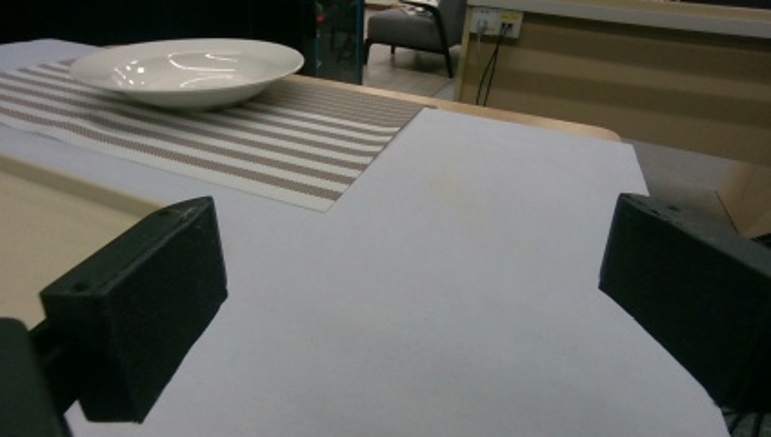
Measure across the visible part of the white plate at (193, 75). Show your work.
Physical size ≈ 18.2 cm
Edge pixels: (79, 80), (297, 70)
Apparent size = √((297 − 79)² + (80 − 70)²) = 218 px
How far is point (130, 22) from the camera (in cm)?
86.9
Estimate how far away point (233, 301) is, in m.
0.182
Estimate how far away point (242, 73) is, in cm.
44.2
